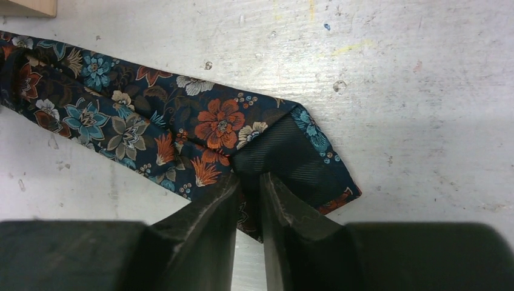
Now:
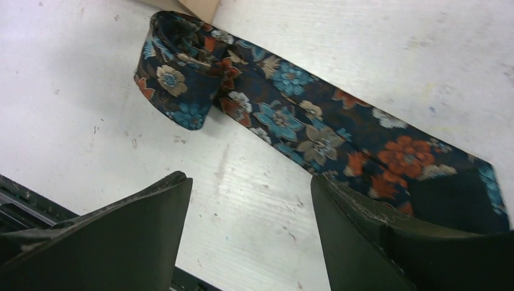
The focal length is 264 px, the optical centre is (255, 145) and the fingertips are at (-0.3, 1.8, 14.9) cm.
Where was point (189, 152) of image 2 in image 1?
[76, 177]
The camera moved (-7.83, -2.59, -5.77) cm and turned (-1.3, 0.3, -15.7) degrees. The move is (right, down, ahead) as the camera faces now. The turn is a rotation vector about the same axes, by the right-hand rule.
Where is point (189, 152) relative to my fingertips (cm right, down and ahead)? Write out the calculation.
In image 1: (76, 177)
Lens distortion: small
Without the rotation = (76, 177) rotated by (1.3, -0.3, 15.7) degrees = (73, 121)
Disparity in x = 73 - 189 = -116 px
Pixels from centre = 73 - 255 = -182 px
Depth = (focal length * move right - pixels from centre * move ahead) / disparity = (264 * (-7.83) - (-182) * (-5.77)) / (-116) = (-2067.12 - 1050.14) / (-116) = -3117.26 / (-116) = 26.9 cm
Right of the camera = (x - centre x) * depth / focal length = (189 - 255) * 26.9 / 264 = -6.7 cm
Down from the camera = (y - centre y) * depth / focal length = (152 - 145) * 26.9 / 264 = 0.7 cm
From the fingertips = (right, down, depth) - fingertips = (-6.7, 0.7, 26.9) - (-0.3, 1.8, 14.9) = (-6.4, -1.1, 12.0) cm
Is that point where the fingertips would close? no
